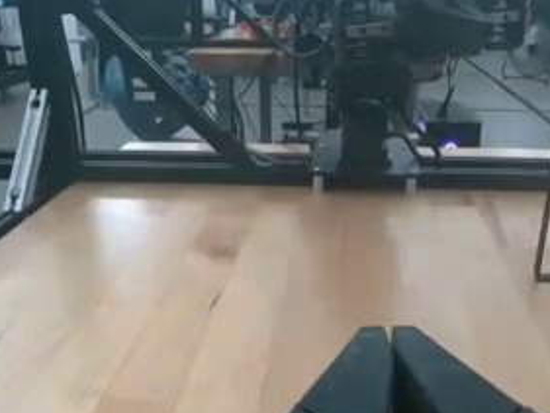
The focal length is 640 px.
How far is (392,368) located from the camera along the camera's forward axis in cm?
9.0

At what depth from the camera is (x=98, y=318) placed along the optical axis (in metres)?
0.471

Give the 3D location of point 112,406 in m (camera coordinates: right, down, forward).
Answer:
(-0.094, 0.116, 0.372)

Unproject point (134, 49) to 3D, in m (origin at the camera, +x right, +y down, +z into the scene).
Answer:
(-0.151, -0.169, 0.727)

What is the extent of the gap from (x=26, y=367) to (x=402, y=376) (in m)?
0.376

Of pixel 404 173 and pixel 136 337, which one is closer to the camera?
pixel 136 337

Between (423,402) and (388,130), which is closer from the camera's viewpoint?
(423,402)

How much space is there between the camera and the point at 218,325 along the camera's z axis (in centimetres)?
45.5

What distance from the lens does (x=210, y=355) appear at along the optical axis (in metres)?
0.420

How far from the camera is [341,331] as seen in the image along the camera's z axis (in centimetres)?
44.0

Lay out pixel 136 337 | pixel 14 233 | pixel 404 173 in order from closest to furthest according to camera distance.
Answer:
pixel 136 337 → pixel 14 233 → pixel 404 173

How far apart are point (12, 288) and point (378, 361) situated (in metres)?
0.488

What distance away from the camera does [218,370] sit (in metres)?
0.402

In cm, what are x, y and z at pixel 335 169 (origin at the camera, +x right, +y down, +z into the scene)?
(7.1, -4.1, 72.9)

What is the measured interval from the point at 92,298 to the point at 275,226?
0.652 feet

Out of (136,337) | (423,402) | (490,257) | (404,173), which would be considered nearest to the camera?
(423,402)

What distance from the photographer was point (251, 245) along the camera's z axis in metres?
0.586

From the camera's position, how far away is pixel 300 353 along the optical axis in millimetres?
418

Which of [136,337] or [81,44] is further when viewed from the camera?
[81,44]

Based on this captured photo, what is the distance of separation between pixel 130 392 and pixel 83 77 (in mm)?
471

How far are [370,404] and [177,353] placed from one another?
1.192 feet

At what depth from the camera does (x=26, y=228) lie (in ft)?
2.112

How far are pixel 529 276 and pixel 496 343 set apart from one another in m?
0.114
